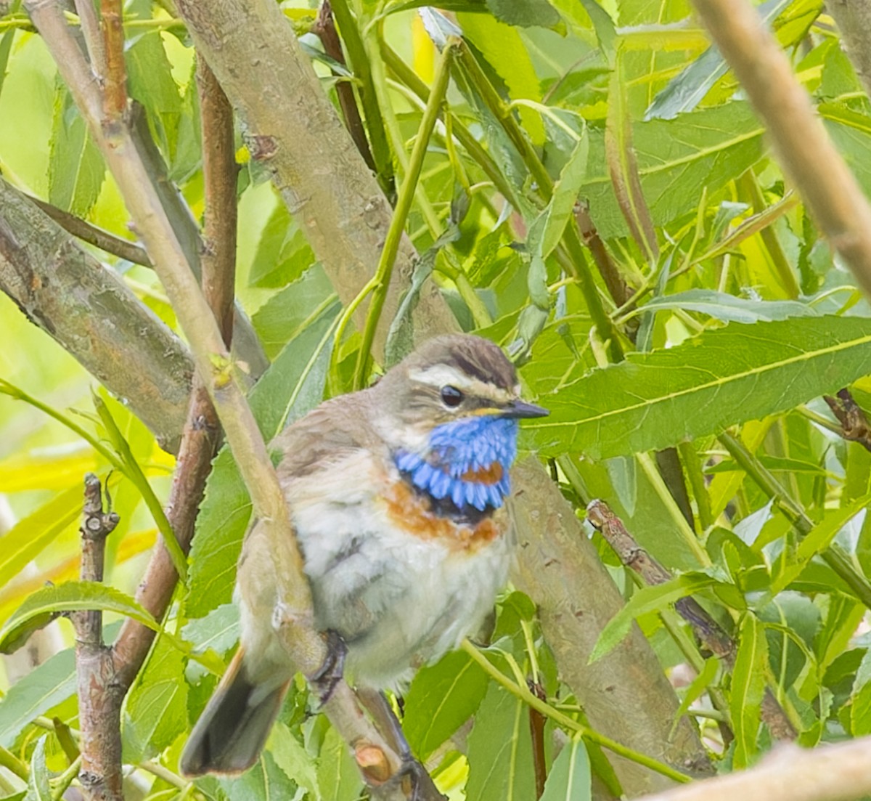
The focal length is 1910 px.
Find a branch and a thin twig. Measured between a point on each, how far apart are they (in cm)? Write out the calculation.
Branch: pixel (580, 631), depth ~ 48.5 cm
Thin twig: pixel (401, 211), depth ~ 46.5 cm
Gap in the image plane ~ 11.4 cm
Depth gap = 48.5 - 46.5 = 2.0 cm
Total distance = sqrt(gap in the image plane**2 + depth gap**2) = sqrt(11.4**2 + 2.0**2) = 11.6 cm
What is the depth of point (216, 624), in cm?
48.9
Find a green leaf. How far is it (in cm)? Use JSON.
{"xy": [226, 481], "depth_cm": 47.7}
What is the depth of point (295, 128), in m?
0.470
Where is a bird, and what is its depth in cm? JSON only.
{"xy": [379, 536], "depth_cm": 49.2}
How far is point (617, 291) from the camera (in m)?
0.527
